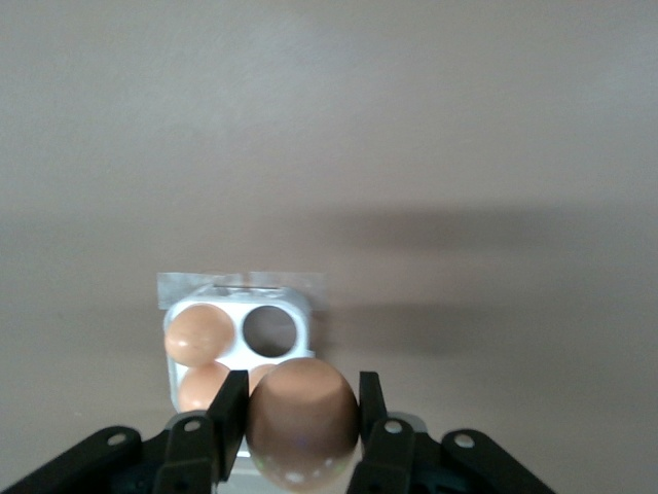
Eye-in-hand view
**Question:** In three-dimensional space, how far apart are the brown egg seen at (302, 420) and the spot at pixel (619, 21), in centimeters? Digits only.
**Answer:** 30

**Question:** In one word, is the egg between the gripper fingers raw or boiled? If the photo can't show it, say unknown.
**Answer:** Unknown

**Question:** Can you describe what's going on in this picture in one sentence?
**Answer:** A black two-fingered gripper holds a brown egg in front of a white holder with round openings, which sits on a plain greyish-beige surface and has more brown eggs in it.

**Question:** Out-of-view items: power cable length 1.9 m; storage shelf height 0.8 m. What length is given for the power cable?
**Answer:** 1.9 m

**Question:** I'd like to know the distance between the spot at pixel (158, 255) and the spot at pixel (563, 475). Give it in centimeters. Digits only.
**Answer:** 37

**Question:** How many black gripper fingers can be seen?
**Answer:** Two

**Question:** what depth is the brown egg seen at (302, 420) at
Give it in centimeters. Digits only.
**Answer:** 13

